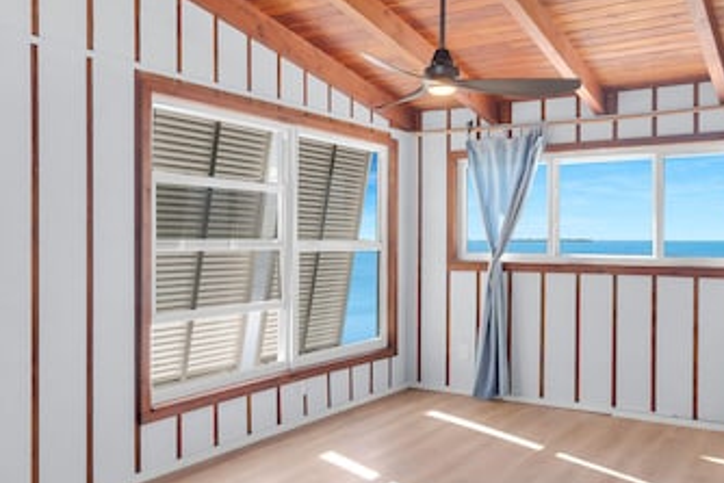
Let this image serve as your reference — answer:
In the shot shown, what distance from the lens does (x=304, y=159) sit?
5023 mm

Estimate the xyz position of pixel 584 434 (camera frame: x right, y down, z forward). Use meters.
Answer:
(1.53, 1.32, 4.50)

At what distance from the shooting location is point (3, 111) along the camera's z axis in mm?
3168

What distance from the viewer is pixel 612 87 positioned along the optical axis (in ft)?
16.3

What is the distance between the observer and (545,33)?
4034 mm

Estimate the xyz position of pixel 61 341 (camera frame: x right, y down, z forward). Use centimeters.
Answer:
(-149, 50, 342)

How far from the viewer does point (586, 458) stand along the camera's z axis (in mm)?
4038

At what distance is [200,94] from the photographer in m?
4.06

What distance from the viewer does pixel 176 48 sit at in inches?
155

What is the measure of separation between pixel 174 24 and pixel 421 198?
2733 millimetres

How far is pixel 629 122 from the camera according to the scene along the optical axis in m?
4.93

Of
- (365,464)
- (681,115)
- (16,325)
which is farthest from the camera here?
(681,115)

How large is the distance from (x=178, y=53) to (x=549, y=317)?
3.36 metres

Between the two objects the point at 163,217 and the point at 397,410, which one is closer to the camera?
the point at 163,217

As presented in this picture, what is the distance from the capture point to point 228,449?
4.27m

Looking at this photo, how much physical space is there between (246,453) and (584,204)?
10.3ft

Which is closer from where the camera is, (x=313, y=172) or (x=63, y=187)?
(x=63, y=187)

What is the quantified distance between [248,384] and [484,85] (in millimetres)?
2463

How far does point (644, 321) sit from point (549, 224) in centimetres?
106

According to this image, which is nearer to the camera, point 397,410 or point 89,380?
point 89,380

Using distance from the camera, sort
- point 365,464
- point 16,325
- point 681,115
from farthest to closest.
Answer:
1. point 681,115
2. point 365,464
3. point 16,325

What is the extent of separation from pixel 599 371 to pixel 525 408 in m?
0.64

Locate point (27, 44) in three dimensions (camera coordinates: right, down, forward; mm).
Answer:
(-1577, -937, 3251)
